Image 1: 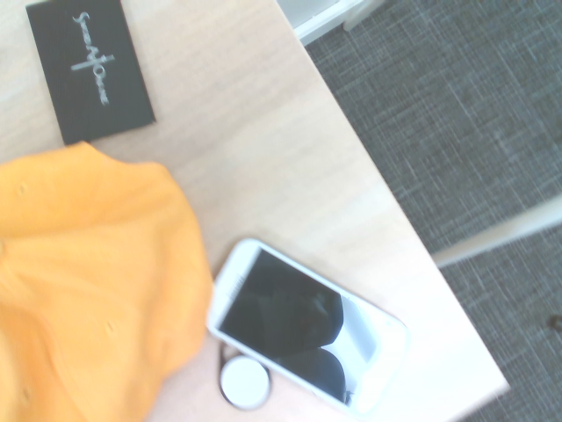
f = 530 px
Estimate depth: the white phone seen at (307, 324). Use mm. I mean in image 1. 349
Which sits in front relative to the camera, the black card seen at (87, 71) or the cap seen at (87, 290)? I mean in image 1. cap
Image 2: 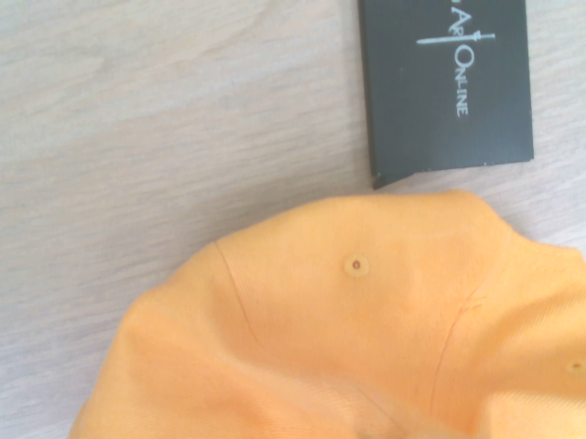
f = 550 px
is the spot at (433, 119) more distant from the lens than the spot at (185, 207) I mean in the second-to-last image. Yes
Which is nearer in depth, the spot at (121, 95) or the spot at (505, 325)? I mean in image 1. spot at (121, 95)
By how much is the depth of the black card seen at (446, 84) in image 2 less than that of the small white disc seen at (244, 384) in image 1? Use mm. 149
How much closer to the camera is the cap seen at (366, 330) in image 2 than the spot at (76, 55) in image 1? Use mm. 169
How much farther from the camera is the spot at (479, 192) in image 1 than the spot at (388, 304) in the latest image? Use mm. 895
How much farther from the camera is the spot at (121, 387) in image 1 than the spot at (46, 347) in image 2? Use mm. 68
